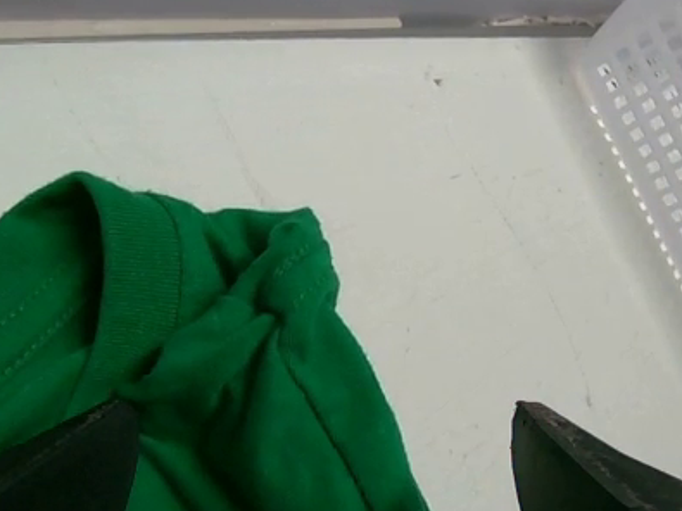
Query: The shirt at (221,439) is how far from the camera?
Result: 150mm, roughly.
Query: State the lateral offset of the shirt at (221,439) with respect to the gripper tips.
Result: Roughly 22mm left.
